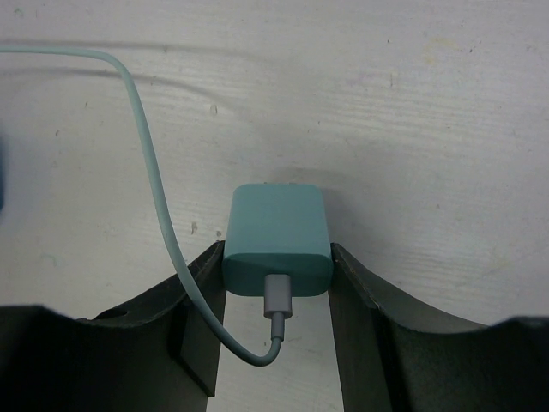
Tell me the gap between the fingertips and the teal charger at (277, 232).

20mm

